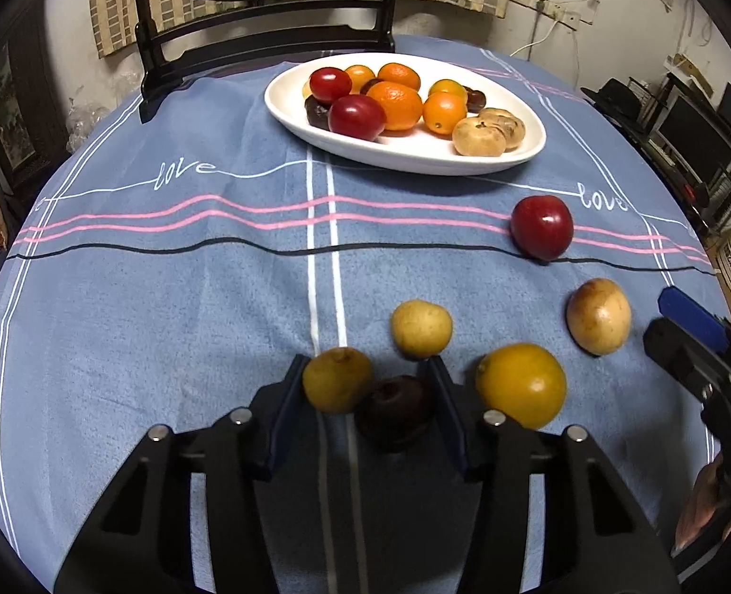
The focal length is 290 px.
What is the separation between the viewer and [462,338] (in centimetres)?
13.7

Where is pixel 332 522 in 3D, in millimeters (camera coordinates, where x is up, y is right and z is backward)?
(-93, -14, -93)

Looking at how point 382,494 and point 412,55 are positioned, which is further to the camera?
point 412,55

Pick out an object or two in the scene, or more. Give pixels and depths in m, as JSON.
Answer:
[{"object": "small yellow fruit", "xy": [337, 379], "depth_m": 0.101}, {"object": "white oval plate", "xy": [518, 157], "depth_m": 0.158}, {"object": "dark plum", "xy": [395, 410], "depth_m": 0.096}, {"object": "orange", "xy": [520, 390], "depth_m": 0.096}, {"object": "bench", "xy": [129, 294], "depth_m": 0.132}]

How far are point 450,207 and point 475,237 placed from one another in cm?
2.6

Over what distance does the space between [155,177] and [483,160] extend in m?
0.25

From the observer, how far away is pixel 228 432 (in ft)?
0.23

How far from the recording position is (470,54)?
361 mm

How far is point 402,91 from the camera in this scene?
0.584 ft

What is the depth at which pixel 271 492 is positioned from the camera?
0.10 metres

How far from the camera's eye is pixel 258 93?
233mm

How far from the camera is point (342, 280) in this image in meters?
0.15

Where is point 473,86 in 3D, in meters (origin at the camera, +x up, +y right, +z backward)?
(0.240, 0.125, -0.254)

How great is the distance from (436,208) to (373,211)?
41mm

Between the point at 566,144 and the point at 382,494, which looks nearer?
the point at 382,494

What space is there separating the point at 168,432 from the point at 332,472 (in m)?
0.07

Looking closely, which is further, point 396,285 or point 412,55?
point 412,55

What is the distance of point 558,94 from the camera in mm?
318
